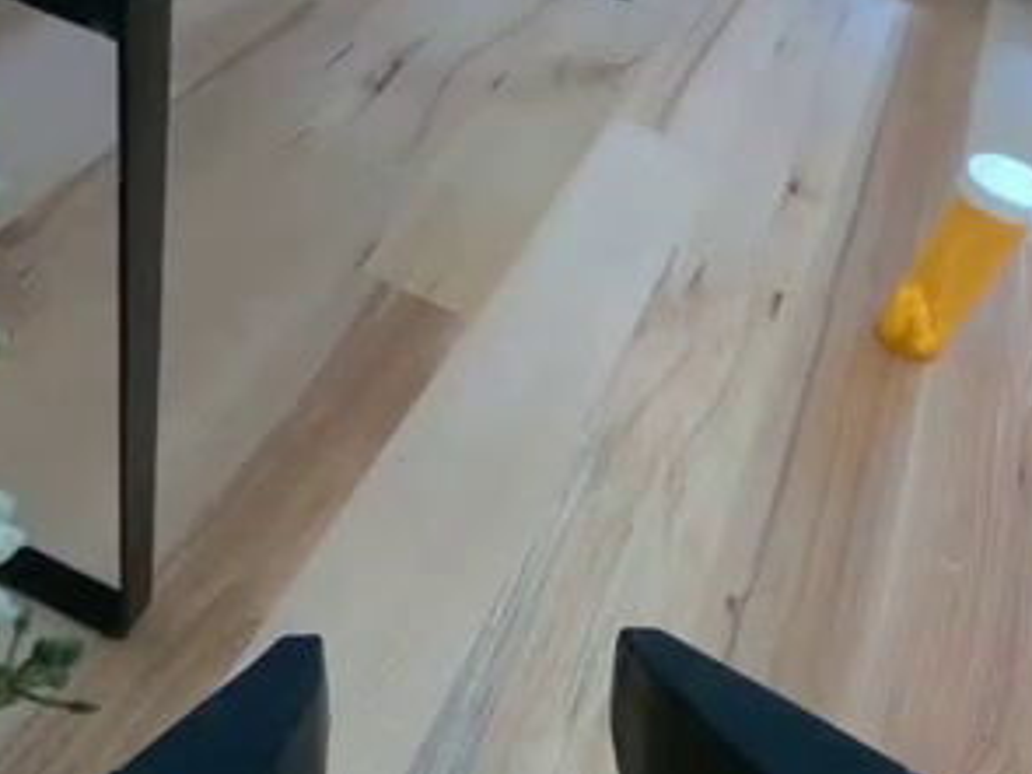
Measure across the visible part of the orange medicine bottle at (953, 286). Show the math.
True size ≈ 6.4 cm
Endpoints: (916, 354), (1023, 162)
Apparent size = √((1023 - 916)² + (354 - 162)²) = 220 px
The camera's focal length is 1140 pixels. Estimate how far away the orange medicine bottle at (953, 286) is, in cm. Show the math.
Distance from the camera = focal length · true size / apparent size = 1140 · 6.4 / 220 = 33.2 cm
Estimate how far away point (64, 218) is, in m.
0.339
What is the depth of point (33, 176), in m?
0.349
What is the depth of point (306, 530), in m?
0.275
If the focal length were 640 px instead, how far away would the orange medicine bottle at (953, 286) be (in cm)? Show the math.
Distance from the camera = focal length · true size / apparent size = 640 · 6.4 / 220 = 18.6 cm
